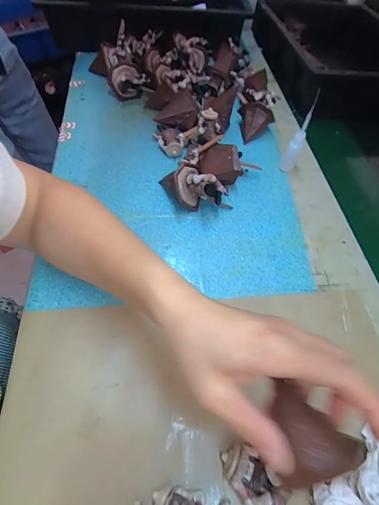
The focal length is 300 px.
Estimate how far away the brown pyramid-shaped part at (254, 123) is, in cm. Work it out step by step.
Edge pixels: (248, 102), (248, 143)
Actual size: about 7.2 cm
Apparent size = 143 - 102 = 41 px
Distance = focal length * actual size / apparent size = 300 * 7.2 / 41 = 52.7 cm
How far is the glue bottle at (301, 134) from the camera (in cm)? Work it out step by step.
Edge pixels: (319, 88), (282, 171)
Actual size: about 13.9 cm
Apparent size = sqrt((319 - 282)^2 + (171 - 88)^2) = 91 px
Distance = focal length * actual size / apparent size = 300 * 13.9 / 91 = 45.8 cm
